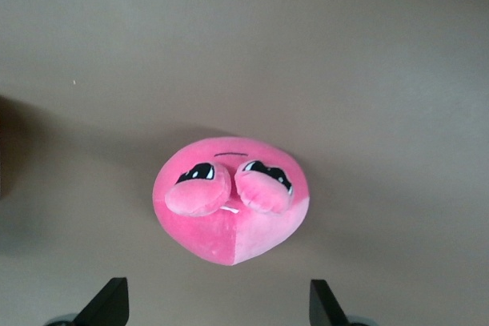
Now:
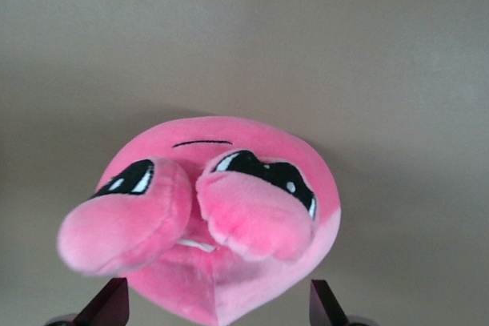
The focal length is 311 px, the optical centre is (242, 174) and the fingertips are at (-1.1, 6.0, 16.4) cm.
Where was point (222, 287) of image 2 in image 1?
[240, 234]
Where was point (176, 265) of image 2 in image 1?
[214, 221]
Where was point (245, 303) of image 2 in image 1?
[251, 246]
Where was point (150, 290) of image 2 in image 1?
[193, 239]
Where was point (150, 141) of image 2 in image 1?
[199, 151]
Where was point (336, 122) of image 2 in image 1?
[311, 142]
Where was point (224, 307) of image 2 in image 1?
[240, 246]
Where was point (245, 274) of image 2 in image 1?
[253, 227]
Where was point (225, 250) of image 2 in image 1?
[244, 212]
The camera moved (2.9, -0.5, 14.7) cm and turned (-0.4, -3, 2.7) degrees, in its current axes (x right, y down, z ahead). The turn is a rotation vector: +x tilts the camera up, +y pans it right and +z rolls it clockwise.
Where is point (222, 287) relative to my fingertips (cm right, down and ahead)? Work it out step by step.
In image 1: (240, 234)
Lens distortion: small
Corrected for the turn = (240, 234) rotated by (0.4, 3, -2.7) degrees = (259, 231)
Shift in y = 231 - 287 = -56 px
Pixels from centre = 231 - 174 = 57 px
Depth = (focal length * move down - pixels from centre * move ahead) / shift = (311 * (-0.5) - 57 * 14.7) / (-56) = (-155.5 - 837.9) / (-56) = -993.4 / (-56) = 17.7 cm
Right of the camera = (x - centre x) * depth / focal length = (222 - 242) * 17.7 / 311 = -1.1 cm
Down from the camera = (y - centre y) * depth / focal length = (287 - 174) * 17.7 / 311 = 6.4 cm
From the fingertips = (right, down, depth) - fingertips = (-1.1, 6.4, 17.7) - (-1.1, 6.0, 16.4) = (0.0, 0.4, 1.3) cm
Between the fingers? maybe
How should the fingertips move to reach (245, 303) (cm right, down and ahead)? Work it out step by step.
In image 1: (251, 246)
Lens distortion: small
Corrected for the turn = (251, 246) rotated by (0.4, 3, -2.7) degrees = (271, 243)
Shift in y = 243 - 303 = -60 px
Pixels from centre = 243 - 174 = 69 px
Depth = (focal length * move down - pixels from centre * move ahead) / shift = (311 * (-0.5) - 69 * 14.7) / (-60) = (-155.5 - 1014.3) / (-60) = -1169.8 / (-60) = 19.5 cm
Right of the camera = (x - centre x) * depth / focal length = (245 - 242) * 19.5 / 311 = 0.2 cm
Down from the camera = (y - centre y) * depth / focal length = (303 - 174) * 19.5 / 311 = 8.1 cm
From the fingertips = (right, down, depth) - fingertips = (0.2, 8.1, 19.5) - (-1.1, 6.0, 16.4) = (1.3, 2.1, 3.1) cm
Between the fingers? no
